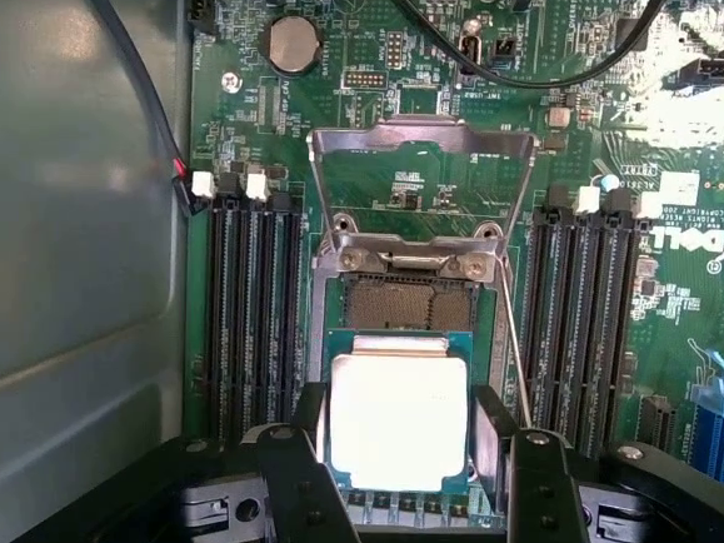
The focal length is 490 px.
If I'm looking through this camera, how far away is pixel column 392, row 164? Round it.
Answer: About 19 centimeters from the camera.
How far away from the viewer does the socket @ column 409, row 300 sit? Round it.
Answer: That's 19 centimeters.
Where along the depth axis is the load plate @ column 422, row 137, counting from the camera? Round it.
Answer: Roughly 13 centimeters from the viewpoint.
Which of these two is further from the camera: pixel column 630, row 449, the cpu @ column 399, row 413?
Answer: The cpu @ column 399, row 413 is the farther one.
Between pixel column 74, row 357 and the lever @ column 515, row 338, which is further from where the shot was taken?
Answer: The lever @ column 515, row 338 sits farther back.
